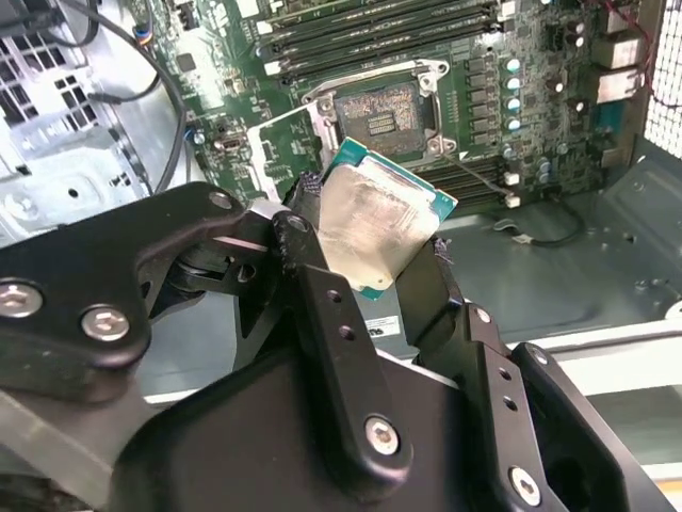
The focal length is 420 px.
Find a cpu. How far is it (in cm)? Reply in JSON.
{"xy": [377, 225], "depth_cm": 14.6}
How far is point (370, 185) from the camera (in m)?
0.138
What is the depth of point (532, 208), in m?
0.335
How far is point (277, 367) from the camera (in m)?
0.073
